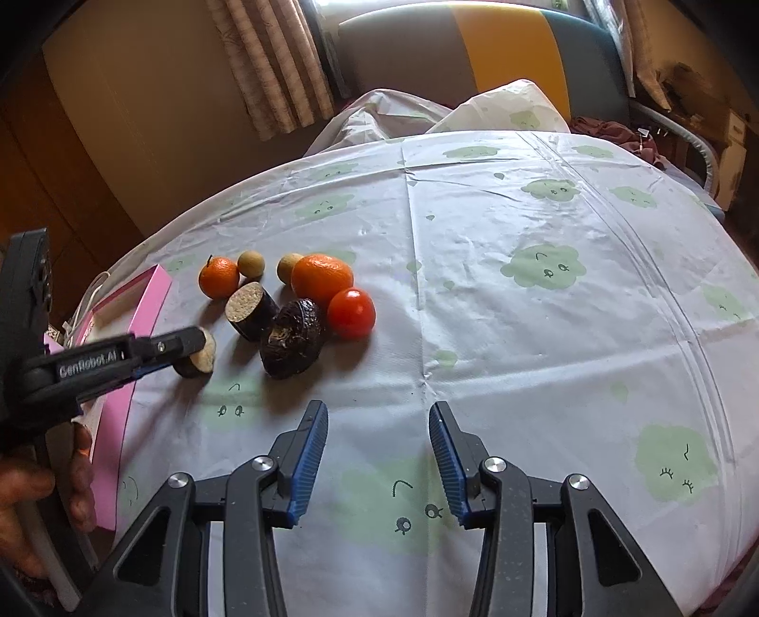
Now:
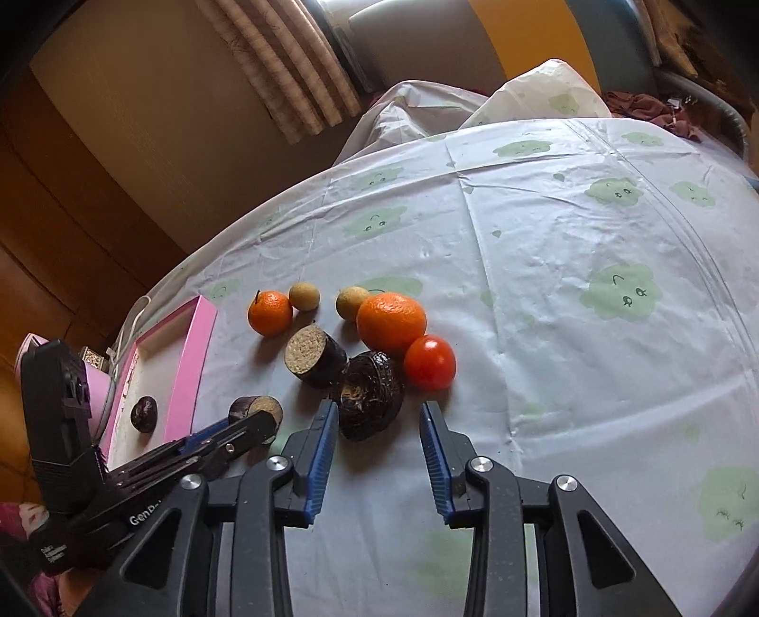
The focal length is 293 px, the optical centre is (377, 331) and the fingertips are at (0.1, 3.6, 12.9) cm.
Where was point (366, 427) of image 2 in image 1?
[288, 364]
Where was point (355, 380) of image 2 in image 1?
[282, 323]
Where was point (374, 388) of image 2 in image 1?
[297, 327]
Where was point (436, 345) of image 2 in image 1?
[357, 295]
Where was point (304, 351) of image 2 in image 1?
[242, 303]
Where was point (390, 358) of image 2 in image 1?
[315, 303]
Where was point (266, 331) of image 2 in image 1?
[214, 294]
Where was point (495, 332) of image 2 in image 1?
[416, 294]
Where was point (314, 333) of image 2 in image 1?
[254, 288]
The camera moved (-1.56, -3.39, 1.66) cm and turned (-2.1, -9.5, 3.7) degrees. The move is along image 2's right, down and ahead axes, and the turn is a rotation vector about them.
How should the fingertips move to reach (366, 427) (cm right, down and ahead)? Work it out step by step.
In image 1: (288, 364)
Lens distortion: small
With the camera's turn undone = (288, 364) rotated by (2.1, 9.5, -3.7) degrees = (341, 356)
Shift in y = 356 − 427 = -71 px
Pixels from centre = 356 − 331 = 25 px
Depth = (focal length × move down − pixels from centre × move ahead) / shift = (293 × (-3.39) − 25 × 1.66) / (-71) = (-993.27 − 41.5) / (-71) = -1034.77 / (-71) = 14.6 cm
Right of the camera ≈ -0.5 cm
Down from the camera ≈ 5.0 cm
Offset = (right, down, depth) − fingertips = (-0.5, 5.0, 14.6) − (0.1, 3.6, 12.9) = (-0.6, 1.4, 1.7) cm
Between the fingers? maybe
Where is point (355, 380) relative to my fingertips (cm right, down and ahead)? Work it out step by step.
In image 1: (282, 323)
Lens distortion: small
With the camera's turn undone = (282, 323) rotated by (2.1, 9.5, -3.7) degrees = (333, 317)
Shift in y = 317 − 380 = -63 px
Pixels from centre = 317 − 331 = -14 px
Depth = (focal length × move down − pixels from centre × move ahead) / shift = (293 × (-3.39) − (-14) × 1.66) / (-63) = (-993.27 − (-23.24)) / (-63) = -970.03 / (-63) = 15.4 cm
Right of the camera = (x − centre x) × depth / focal length = (355 − 377) × 15.4 / 293 = -1.2 cm
Down from the camera = (y − centre y) × depth / focal length = (380 − 331) × 15.4 / 293 = 2.6 cm
Offset = (right, down, depth) − fingertips = (-1.2, 2.6, 15.4) − (0.1, 3.6, 12.9) = (-1.3, -1.0, 2.5) cm
Between the fingers? no
